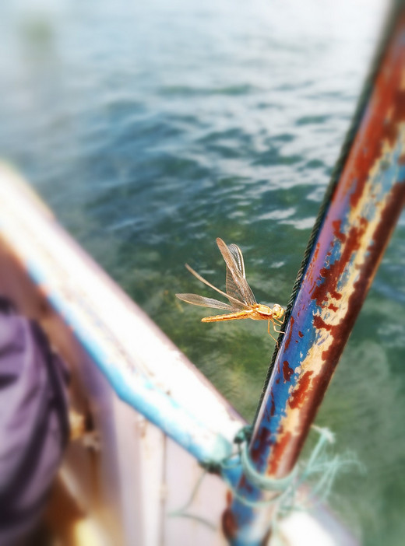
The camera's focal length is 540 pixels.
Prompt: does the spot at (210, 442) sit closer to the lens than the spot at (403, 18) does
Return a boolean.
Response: false

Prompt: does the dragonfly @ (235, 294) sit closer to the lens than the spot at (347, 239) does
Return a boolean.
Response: false

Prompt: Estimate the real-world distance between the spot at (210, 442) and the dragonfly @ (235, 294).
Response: around 0.088 m

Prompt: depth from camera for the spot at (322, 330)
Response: around 0.200 m

